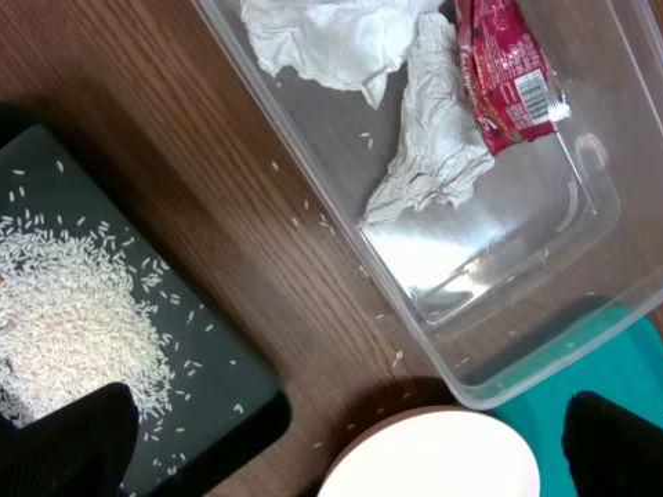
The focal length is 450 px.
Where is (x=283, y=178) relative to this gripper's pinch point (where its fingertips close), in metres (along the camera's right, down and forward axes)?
(-0.036, -0.082, 0.220)

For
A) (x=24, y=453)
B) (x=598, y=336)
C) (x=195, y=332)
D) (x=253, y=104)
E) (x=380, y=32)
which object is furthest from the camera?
(x=195, y=332)

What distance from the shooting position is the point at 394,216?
1.022ft

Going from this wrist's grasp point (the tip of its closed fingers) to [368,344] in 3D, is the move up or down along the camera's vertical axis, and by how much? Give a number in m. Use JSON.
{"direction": "down", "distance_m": 0.040}

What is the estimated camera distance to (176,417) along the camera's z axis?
1.110 feet

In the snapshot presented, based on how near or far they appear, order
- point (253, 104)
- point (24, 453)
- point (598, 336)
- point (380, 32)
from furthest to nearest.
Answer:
point (253, 104) > point (380, 32) > point (598, 336) > point (24, 453)

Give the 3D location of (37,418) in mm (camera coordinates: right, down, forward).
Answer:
(-209, 122, 327)

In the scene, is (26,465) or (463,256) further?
(463,256)

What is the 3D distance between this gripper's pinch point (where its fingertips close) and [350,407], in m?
0.27

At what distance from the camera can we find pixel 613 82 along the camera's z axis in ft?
0.83

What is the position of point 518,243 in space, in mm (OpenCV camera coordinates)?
(144, -4, 337)

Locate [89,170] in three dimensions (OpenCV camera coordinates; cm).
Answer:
(-16.0, -5.2, 30.3)

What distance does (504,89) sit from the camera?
0.28 meters

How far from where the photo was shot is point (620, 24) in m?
0.23

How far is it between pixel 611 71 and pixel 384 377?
257 millimetres

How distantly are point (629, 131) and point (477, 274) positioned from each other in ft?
0.45

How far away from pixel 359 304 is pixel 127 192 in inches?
7.07

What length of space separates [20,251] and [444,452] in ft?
1.13

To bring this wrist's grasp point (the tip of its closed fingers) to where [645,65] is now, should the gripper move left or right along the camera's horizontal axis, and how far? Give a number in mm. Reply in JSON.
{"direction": "right", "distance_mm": 161}

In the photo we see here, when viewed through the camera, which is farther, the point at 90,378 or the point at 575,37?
the point at 90,378

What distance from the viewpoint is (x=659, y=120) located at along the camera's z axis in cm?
23.8

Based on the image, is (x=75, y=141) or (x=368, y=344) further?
(x=368, y=344)

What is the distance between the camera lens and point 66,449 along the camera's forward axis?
7.5cm

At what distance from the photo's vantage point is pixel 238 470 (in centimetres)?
35.3

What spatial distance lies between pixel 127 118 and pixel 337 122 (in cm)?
13.8

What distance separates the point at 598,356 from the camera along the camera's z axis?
36.3 centimetres

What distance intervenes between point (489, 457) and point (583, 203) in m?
0.22
